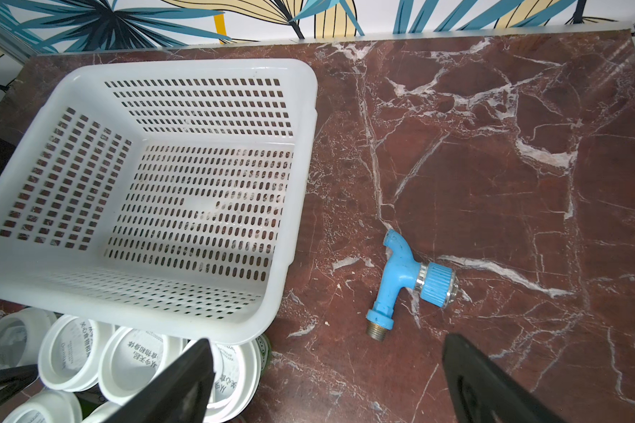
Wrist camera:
**Question:** Should the hand be moved left or right to match up with the blue plastic tap?
**Answer:** right

**Question:** In gripper-forward terms, how far away is the blue plastic tap from the tips in inches?
**Answer:** 4.8

